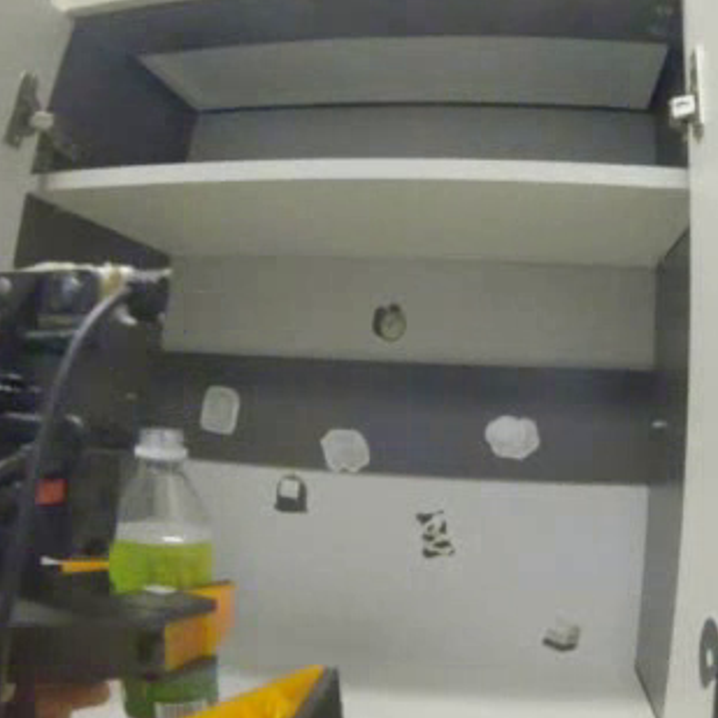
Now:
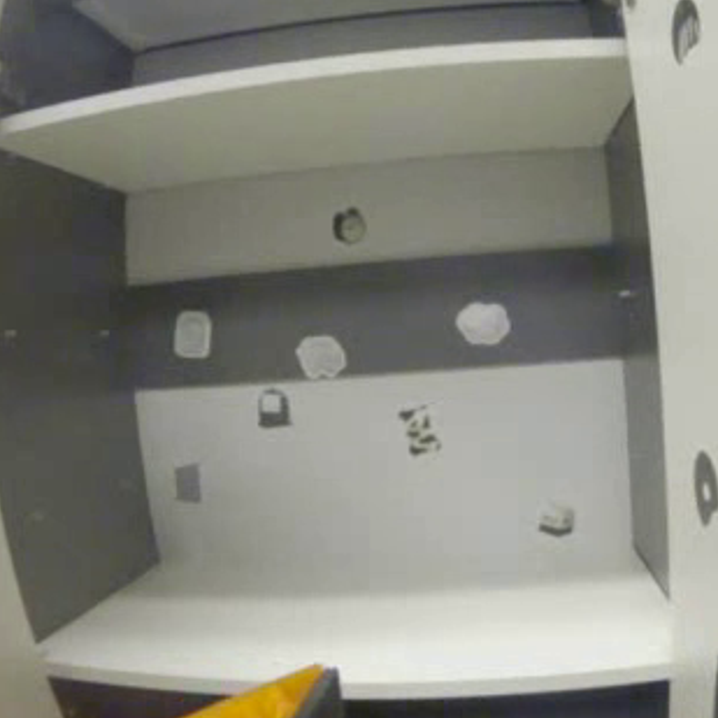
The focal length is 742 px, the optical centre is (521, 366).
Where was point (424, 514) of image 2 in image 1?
[429, 616]
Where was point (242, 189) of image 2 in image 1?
[289, 269]
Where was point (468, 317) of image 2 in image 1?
[498, 428]
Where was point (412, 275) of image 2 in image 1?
[447, 379]
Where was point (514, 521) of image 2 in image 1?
[519, 633]
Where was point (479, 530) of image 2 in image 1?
[482, 638]
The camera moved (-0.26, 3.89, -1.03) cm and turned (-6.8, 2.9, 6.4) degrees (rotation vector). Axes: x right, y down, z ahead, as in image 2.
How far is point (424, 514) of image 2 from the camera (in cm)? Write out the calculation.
In image 1: (429, 616)
Lens distortion: too large to triangulate
Estimated depth ≈ 75.0 cm
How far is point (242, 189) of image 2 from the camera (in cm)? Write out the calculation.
In image 1: (289, 269)
Lens distortion: too large to triangulate
Estimated depth ≈ 70.6 cm
